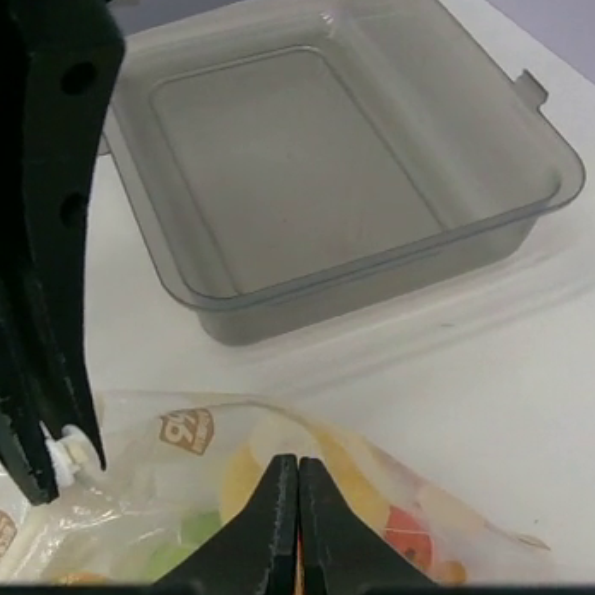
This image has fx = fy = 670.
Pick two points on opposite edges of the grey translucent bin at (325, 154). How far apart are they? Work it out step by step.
Real span ≈ 31.0 cm
Edges: (134, 209), (530, 77)
Span in the image = √((530 - 134)² + (209 - 77)²) = 417 px
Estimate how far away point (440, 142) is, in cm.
58.5
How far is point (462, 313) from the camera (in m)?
0.51
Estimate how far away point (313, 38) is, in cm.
68.6
